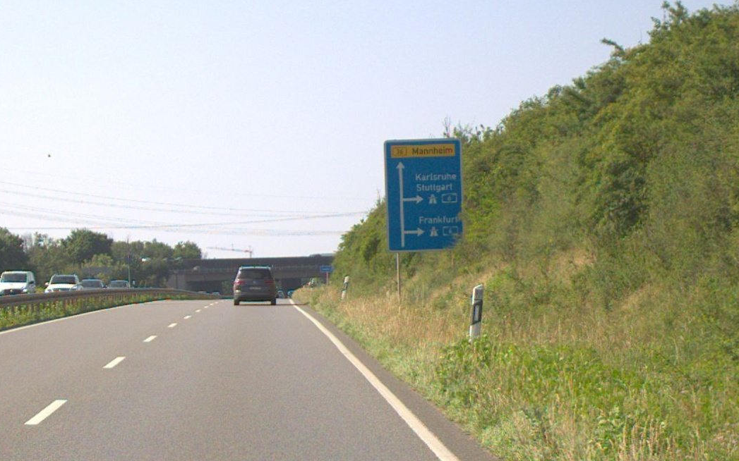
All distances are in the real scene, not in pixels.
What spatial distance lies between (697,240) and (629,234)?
8.01 m

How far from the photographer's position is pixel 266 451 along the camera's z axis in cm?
1909

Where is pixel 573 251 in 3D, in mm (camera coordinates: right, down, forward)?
(4497, 469, 53762)

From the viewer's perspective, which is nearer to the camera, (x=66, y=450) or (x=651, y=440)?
(x=651, y=440)

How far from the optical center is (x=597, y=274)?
4376 cm

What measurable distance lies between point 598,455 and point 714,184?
69.2 ft

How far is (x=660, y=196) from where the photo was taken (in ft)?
145

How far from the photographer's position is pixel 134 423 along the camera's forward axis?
2200cm

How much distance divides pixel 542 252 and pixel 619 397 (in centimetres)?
3786

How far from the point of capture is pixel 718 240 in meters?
35.5

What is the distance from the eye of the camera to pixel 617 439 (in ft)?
53.5

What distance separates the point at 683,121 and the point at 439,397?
14.9 metres

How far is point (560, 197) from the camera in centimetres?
5918

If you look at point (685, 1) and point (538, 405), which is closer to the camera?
point (538, 405)

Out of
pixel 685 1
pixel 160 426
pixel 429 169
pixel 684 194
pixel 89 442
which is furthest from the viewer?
pixel 429 169

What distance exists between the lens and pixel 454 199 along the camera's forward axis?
78560 mm

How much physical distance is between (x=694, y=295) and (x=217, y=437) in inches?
596

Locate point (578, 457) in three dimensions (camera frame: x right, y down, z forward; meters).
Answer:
(1.47, 1.59, 17.07)

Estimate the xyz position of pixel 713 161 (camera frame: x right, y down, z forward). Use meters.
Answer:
(5.46, -1.09, 38.78)

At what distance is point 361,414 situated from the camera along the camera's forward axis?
23613 millimetres

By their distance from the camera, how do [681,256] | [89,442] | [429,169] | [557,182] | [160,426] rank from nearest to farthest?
[89,442], [160,426], [681,256], [557,182], [429,169]

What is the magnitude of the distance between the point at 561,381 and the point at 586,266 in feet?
89.9

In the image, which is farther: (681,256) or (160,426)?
(681,256)
